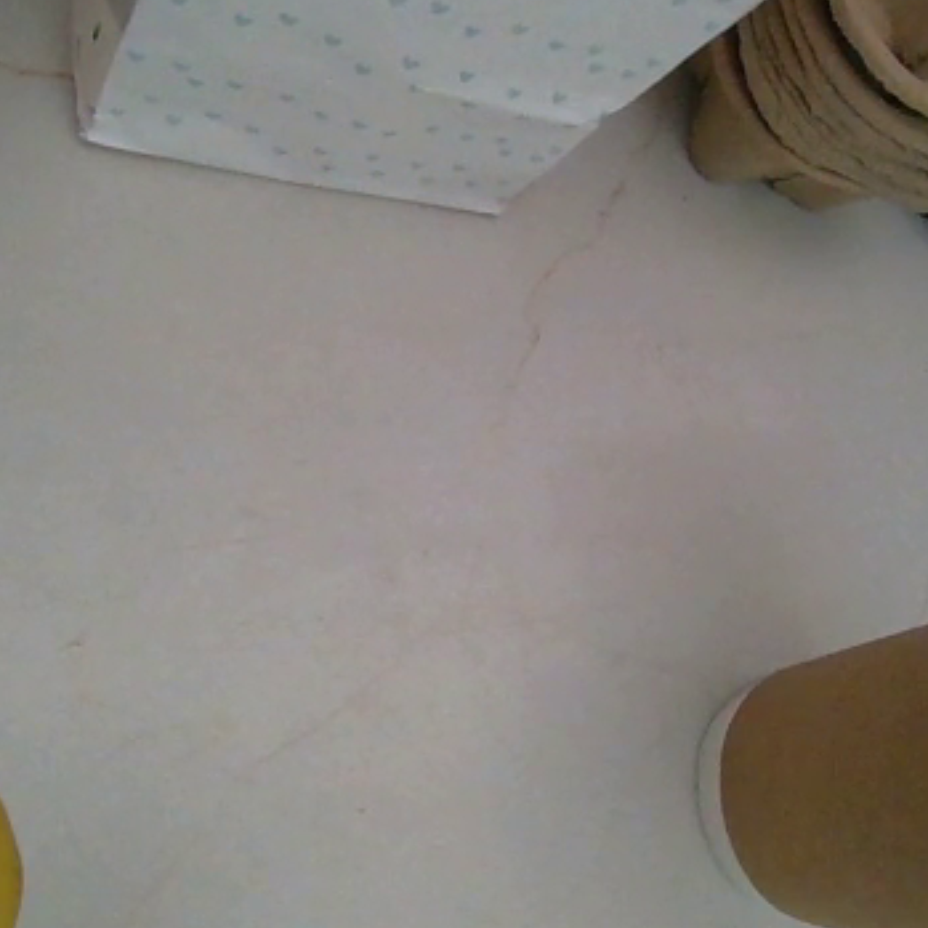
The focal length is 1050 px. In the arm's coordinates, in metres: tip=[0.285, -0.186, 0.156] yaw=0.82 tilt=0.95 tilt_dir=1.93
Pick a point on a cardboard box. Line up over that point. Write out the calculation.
Cardboard box: pixel (386, 1)
Spot straight below the gripper: (146, 842)
Error right in the image ≈ 0.010 m
Error up in the image ≈ 0.152 m
Image right, in the arm's axes = (cos(yaw), sin(yaw)) = (cos(0.82), sin(0.82)) = (0.682, 0.731)
Image up, in the arm's axes = (-sin(yaw), cos(yaw)) = (-0.731, 0.682)
Move = error right × image right + error up × image up = 0.010 × (0.682, 0.731) + 0.152 × (-0.731, 0.682) = (-0.104, 0.111) m
New position = tip + move = (0.285, -0.186) + (-0.104, 0.111) = (0.181, -0.075) m
Distance to move = √((-0.104)² + 0.111²) = 0.152 m
Lined up before the move (within 0.02 m)? 0.152 ≥ 0.02, so no
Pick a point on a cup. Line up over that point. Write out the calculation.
Cup: pixel (878, 777)
Spot straight below the gripper: (146, 842)
Error right in the image ≈ 0.132 m
Error up in the image ≈ 0.012 m
Image right, in the arm's axes = (cos(yaw), sin(yaw)) = (cos(0.82), sin(0.82)) = (0.682, 0.731)
Image up, in the arm's axes = (-sin(yaw), cos(yaw)) = (-0.731, 0.682)
Move = error right × image right + error up × image up = 0.132 × (0.682, 0.731) + 0.012 × (-0.731, 0.682) = (0.081, 0.105) m
New position = tip + move = (0.285, -0.186) + (0.081, 0.105) = (0.366, -0.081) m
Distance to move = √(0.081² + 0.105²) = 0.133 m
Lined up before the move (within 0.02 m)? 0.133 ≥ 0.02, so no
